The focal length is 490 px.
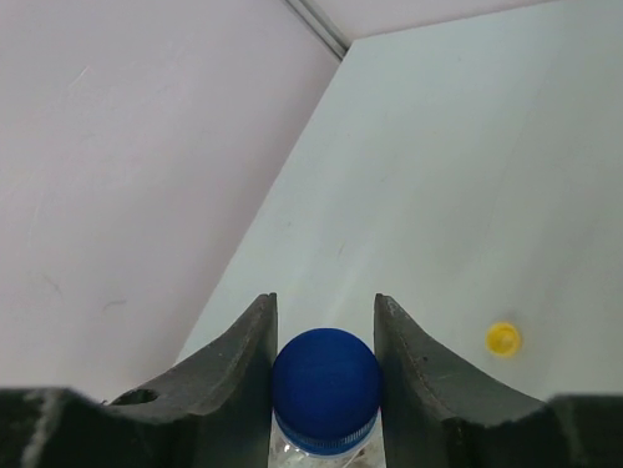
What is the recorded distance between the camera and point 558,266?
43.5 centimetres

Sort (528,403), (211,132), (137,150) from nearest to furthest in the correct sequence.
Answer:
1. (528,403)
2. (137,150)
3. (211,132)

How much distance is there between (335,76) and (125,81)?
35.8 centimetres

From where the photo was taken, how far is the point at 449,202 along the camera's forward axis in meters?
0.56

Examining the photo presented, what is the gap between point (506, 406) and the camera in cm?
6.7

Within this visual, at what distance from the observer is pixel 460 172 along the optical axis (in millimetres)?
573

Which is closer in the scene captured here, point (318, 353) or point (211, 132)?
point (318, 353)

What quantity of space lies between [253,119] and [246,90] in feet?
0.17

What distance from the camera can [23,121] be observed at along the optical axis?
68.3 cm

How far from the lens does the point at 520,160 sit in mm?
521

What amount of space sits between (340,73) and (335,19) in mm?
97

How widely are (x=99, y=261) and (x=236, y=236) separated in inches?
9.32

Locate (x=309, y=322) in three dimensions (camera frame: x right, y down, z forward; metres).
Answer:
(-0.002, 0.115, 0.630)

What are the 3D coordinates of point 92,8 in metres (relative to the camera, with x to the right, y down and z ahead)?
(-0.309, -0.319, 0.707)

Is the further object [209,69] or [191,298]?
[191,298]

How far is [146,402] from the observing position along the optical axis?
74 millimetres

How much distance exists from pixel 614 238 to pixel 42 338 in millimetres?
767

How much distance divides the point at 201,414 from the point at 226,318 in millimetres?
718

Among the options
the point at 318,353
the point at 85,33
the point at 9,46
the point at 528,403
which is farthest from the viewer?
the point at 85,33

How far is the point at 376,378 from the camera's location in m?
0.12

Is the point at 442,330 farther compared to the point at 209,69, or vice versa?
the point at 209,69

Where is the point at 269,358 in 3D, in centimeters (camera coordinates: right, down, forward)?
(-1.0, 3.1, 12.2)

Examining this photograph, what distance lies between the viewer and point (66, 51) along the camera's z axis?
69.9cm
